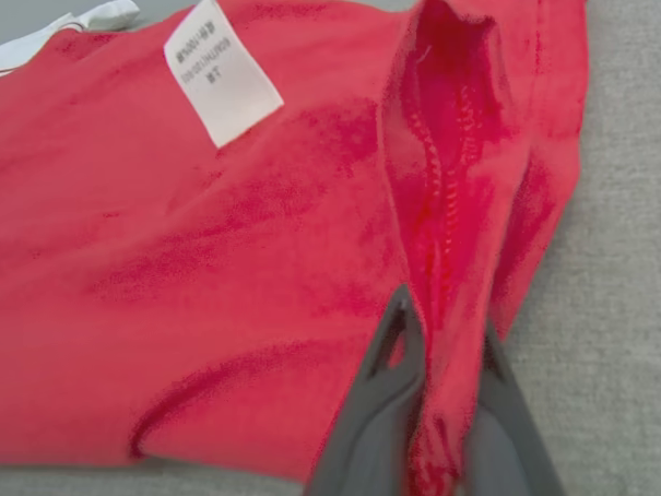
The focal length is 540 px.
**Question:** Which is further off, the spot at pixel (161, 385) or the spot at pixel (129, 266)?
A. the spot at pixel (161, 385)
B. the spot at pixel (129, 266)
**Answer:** B.

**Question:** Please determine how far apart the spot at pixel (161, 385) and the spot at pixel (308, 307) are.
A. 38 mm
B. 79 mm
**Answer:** A.

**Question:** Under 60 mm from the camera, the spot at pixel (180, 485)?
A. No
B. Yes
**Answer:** A.

